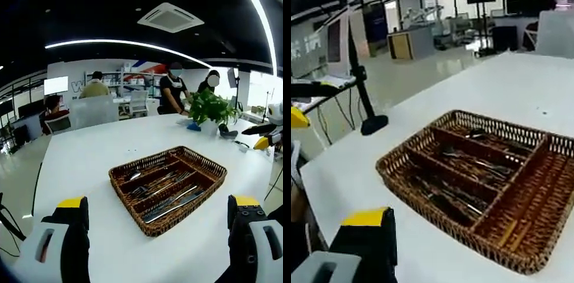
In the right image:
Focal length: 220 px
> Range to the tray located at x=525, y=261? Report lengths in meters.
0.204
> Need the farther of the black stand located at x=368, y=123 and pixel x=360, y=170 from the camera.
black stand located at x=368, y=123
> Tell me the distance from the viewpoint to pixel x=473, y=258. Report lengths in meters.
0.274
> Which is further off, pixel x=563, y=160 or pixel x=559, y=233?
pixel x=563, y=160
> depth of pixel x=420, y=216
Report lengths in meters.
0.366
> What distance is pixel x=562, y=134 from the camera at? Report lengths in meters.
0.428
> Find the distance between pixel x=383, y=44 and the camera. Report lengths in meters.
6.143
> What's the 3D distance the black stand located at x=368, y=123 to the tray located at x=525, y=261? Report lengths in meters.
0.598
